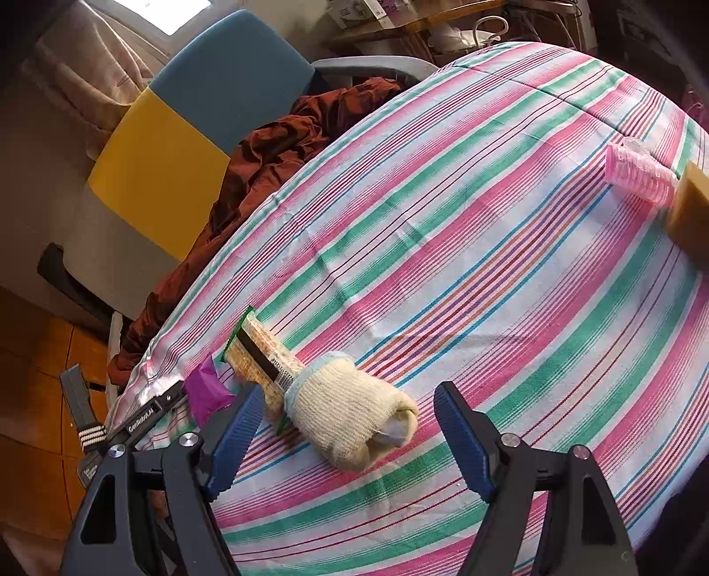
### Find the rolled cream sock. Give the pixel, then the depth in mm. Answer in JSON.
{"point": [350, 417], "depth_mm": 132}

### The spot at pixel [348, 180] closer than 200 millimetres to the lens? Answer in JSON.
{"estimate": false}

